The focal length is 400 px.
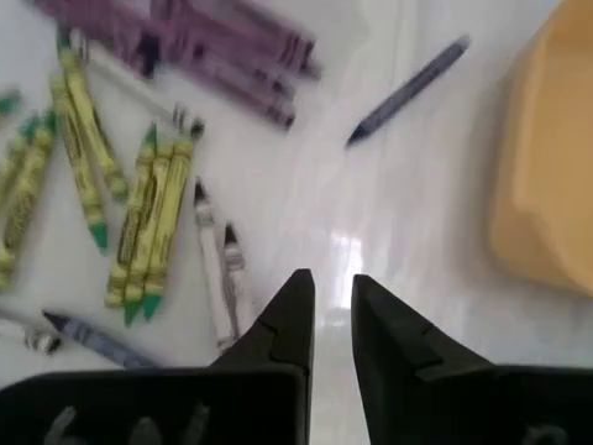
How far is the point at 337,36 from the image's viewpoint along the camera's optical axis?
230 millimetres

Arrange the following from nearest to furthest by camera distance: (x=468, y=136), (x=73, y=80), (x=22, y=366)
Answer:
(x=22, y=366) < (x=73, y=80) < (x=468, y=136)

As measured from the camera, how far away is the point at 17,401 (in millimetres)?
35

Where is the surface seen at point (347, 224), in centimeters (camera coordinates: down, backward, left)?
(0.1, -21.3, -2.7)

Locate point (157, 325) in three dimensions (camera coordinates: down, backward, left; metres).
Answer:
(0.050, -0.192, 0.067)

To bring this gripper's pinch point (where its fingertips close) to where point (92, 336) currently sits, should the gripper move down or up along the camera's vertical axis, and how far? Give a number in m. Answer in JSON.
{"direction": "down", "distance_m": 0.034}

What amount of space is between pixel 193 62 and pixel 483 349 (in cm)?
21.8

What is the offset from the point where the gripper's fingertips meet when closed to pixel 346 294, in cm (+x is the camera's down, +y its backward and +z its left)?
(1.8, -9.8, -1.5)

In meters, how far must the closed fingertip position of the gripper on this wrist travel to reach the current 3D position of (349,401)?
0.112

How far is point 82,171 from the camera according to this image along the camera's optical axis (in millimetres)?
196

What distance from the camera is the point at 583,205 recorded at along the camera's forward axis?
227mm

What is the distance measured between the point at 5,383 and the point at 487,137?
27.5 centimetres

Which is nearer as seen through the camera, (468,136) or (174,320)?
(174,320)

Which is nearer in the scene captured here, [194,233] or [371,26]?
[194,233]

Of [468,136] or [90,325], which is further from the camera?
[468,136]

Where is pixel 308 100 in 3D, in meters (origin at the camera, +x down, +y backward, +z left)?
(-0.067, -0.222, -0.007)

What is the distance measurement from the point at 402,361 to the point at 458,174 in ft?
0.592

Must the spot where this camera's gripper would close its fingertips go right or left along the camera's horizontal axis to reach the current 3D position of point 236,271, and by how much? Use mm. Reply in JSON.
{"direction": "left", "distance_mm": 40}

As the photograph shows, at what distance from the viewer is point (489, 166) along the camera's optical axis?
22.8 cm

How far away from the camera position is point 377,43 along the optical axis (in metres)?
0.232

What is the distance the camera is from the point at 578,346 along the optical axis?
0.216 metres

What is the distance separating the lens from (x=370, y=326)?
8.3 centimetres

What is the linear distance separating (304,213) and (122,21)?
0.467ft

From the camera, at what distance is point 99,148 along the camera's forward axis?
19.9cm

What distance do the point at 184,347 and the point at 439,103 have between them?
0.628 feet

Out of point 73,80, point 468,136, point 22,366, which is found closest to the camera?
point 22,366

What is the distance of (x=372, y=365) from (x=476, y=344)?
0.503ft
